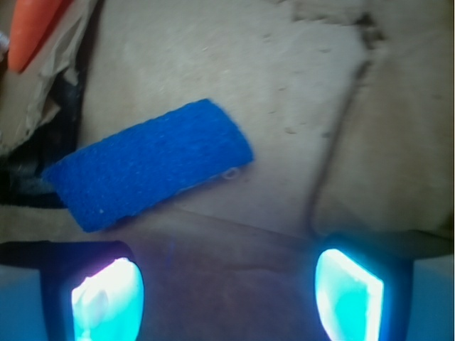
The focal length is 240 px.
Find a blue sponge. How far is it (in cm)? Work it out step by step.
Location: (149, 165)
Endpoints: (62, 202), (235, 125)
Size in pixels = sqrt((235 - 62)^2 + (202 - 125)^2) = 189 px
True size ≈ 6.6 cm
Depth = focal length * true size / size in pixels = 240 * 6.6 / 189 = 8.4 cm
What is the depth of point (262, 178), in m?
0.10
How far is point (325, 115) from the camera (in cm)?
8.8
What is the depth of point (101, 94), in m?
0.10
